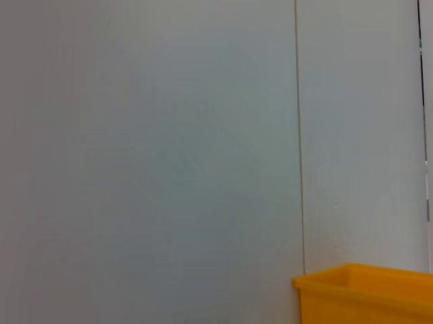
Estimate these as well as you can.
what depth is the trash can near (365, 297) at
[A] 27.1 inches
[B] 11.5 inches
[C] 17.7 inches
C

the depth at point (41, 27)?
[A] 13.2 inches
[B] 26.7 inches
A

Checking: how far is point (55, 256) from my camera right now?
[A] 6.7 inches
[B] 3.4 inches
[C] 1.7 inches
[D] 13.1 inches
D

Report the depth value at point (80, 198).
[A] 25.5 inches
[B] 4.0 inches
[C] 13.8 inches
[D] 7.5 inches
C

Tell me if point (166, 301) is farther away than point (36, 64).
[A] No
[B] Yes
B

